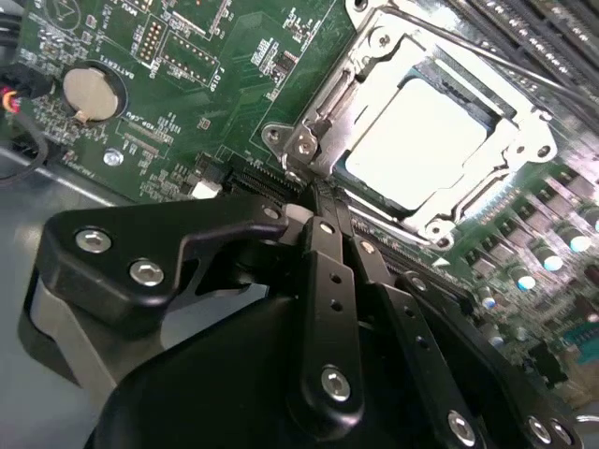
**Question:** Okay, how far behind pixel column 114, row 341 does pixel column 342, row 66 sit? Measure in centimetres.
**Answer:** 6.3

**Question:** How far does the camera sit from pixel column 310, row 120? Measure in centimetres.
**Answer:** 14.0

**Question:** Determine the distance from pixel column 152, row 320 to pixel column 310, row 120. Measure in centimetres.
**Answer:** 9.7

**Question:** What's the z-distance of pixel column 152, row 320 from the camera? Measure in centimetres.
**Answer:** 6.9

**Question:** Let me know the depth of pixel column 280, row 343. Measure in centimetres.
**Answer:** 7.5

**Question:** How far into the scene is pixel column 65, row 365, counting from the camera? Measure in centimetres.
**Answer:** 7.6

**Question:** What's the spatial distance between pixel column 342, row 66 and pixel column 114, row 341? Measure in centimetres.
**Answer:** 11.0

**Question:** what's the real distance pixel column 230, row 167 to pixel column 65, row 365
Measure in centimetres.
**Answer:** 8.9

